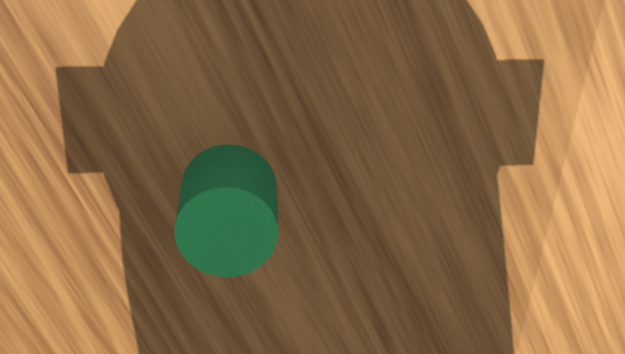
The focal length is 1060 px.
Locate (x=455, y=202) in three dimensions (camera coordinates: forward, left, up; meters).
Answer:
(0.256, -0.034, -0.006)

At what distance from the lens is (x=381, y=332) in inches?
10.73

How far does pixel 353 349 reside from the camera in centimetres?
27.5

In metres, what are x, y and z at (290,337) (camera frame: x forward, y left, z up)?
(0.272, 0.006, -0.041)

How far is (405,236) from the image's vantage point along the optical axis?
26.0 cm

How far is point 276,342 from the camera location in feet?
0.89

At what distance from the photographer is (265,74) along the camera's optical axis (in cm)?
24.0

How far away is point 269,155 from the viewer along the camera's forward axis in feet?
0.82

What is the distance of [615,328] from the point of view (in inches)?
10.82

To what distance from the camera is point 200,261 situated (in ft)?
0.77
